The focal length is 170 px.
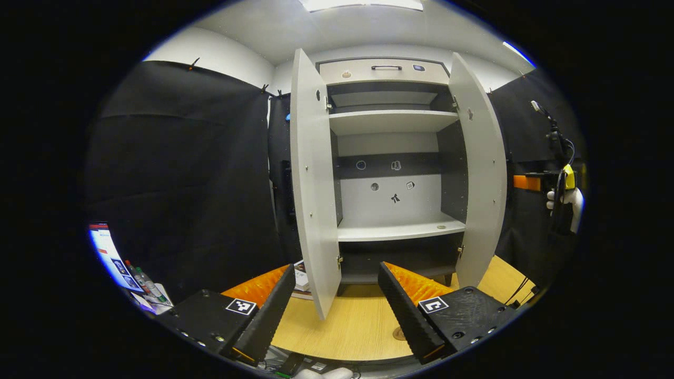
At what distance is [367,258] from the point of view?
653 millimetres

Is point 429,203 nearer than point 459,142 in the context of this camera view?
No

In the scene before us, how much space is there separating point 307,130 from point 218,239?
0.713 meters

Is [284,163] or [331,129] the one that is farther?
[284,163]

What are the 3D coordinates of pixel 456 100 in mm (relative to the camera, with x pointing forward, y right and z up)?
(380, 414, 357)

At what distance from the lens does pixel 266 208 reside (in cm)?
94.2

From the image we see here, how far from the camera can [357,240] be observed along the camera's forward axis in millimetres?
496

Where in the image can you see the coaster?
(398, 333)

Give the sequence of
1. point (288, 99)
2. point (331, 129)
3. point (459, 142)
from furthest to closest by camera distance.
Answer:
point (288, 99) > point (331, 129) > point (459, 142)

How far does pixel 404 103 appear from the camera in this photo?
0.651 metres

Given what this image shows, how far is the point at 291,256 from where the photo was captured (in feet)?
3.465

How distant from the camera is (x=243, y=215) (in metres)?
0.781

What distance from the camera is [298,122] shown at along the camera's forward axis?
25.8cm

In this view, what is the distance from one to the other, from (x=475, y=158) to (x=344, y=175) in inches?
21.02

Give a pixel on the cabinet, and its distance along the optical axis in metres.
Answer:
(392,158), 0.697 metres

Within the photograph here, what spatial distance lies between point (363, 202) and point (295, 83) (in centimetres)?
60.3

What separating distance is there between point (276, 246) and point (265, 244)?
10.2 centimetres

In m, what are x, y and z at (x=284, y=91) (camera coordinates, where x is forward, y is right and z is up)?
(1.029, -0.398, 0.867)

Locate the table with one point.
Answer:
[347,331]

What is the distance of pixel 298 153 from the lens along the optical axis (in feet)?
0.844
